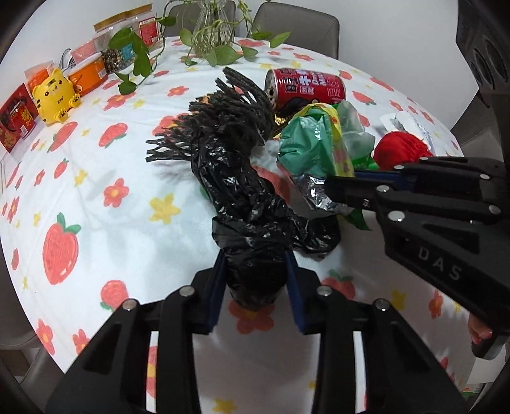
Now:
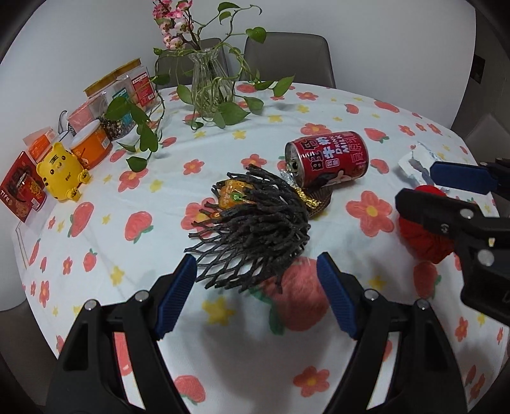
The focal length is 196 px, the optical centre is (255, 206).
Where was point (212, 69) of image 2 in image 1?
[216, 17]
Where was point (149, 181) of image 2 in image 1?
[134, 101]
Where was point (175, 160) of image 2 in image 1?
[162, 86]
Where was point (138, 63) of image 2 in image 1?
[149, 8]
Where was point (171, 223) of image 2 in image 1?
[143, 131]
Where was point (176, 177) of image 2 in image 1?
[160, 98]
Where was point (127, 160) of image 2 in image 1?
[119, 85]
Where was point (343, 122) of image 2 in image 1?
hidden
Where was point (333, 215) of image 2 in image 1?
hidden
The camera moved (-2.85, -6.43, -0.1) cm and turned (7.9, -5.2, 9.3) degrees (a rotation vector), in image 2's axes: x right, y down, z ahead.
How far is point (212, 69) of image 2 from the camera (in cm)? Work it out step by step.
Match in image 1: (216, 17)
Lens distortion: too large to triangulate
Estimated depth ≈ 30.3 cm
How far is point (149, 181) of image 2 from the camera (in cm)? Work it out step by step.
Match in image 1: (134, 101)
Lens distortion: too large to triangulate
Estimated depth ≈ 27.9 cm
